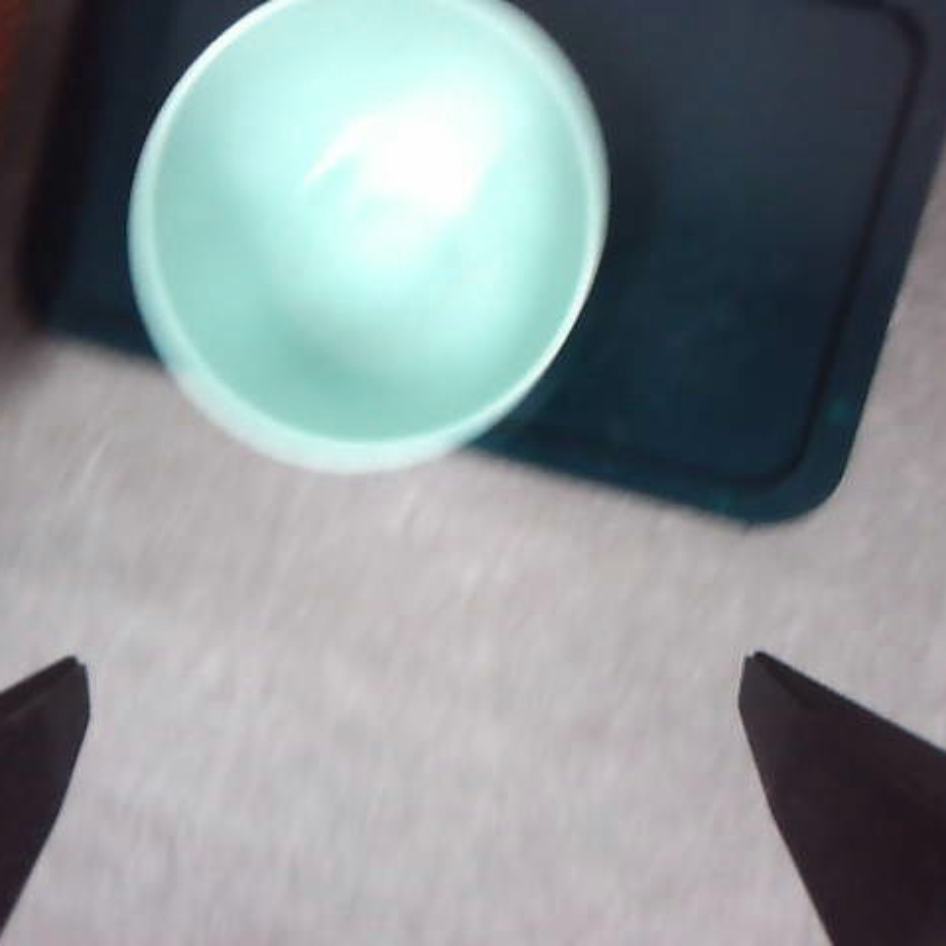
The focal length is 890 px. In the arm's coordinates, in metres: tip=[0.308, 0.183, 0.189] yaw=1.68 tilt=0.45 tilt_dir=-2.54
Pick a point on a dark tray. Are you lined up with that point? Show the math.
Dark tray: at (777, 127)
Going straight down, the gripper lands at: (526, 577)
Offset right in the picture ≈ 0.072 m
Offset up in the picture ≈ 0.136 m
Picture right, in the arm's axes = (cos(yaw), sin(yaw)) = (cos(1.68), sin(1.68)) = (-0.109, 0.994)
Picture up, in the arm's axes = (-sin(yaw), cos(yaw)) = (-0.994, -0.109)
Move = offset right × picture right + offset up × picture up = 0.072 × (-0.109, 0.994) + 0.136 × (-0.994, -0.109) = (-0.143, 0.057) m
New position = tip + move = (0.308, 0.183) + (-0.143, 0.057) = (0.165, 0.240) m
Distance to move = √((-0.143)² + 0.057²) = 0.154 m
Lined up (within 0.02 m)? 0.154 ≥ 0.02, so no
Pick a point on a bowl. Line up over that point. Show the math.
Bowl: at (369, 196)
Going straight down, the gripper lands at: (526, 577)
Offset right in the picture ≈ -0.049 m
Offset up in the picture ≈ 0.117 m
Picture right, in the arm's axes = (cos(yaw), sin(yaw)) = (cos(1.68), sin(1.68)) = (-0.109, 0.994)
Picture up, in the arm's axes = (-sin(yaw), cos(yaw)) = (-0.994, -0.109)
Move = offset right × picture right + offset up × picture up = -0.049 × (-0.109, 0.994) + 0.117 × (-0.994, -0.109) = (-0.111, -0.061) m
New position = tip + move = (0.308, 0.183) + (-0.111, -0.061) = (0.197, 0.122) m
Distance to move = √((-0.111)² + (-0.061)²) = 0.127 m
Lined up already (within 0.02 m)? 0.127 ≥ 0.02, so no
